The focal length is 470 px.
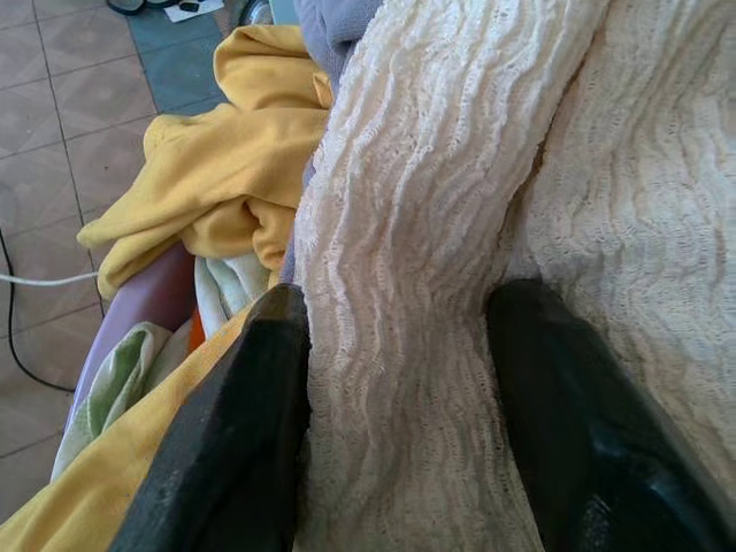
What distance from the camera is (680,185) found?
7.8cm

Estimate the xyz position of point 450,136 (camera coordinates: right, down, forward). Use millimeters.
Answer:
(13, -21, 73)

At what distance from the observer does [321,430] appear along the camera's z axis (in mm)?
68

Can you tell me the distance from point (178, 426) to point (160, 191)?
96mm

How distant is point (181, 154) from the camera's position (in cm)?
13.7

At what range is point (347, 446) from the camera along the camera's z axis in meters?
0.068

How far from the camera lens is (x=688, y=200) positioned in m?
0.077

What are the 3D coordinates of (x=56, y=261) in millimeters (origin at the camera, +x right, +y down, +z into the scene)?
(-526, -16, 783)

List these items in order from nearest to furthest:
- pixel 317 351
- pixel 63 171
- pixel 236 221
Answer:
pixel 317 351
pixel 236 221
pixel 63 171

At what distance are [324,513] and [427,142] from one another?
0.190ft

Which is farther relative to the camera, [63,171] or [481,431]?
[63,171]

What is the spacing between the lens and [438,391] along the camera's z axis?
8.1 cm

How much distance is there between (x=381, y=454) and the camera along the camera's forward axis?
71 mm

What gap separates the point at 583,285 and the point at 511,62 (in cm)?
4.1

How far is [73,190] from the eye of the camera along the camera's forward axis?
0.837 metres

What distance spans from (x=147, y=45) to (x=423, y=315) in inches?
43.17

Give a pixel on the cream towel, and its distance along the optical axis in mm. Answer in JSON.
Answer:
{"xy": [461, 229], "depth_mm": 80}

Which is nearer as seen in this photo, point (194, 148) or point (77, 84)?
point (194, 148)
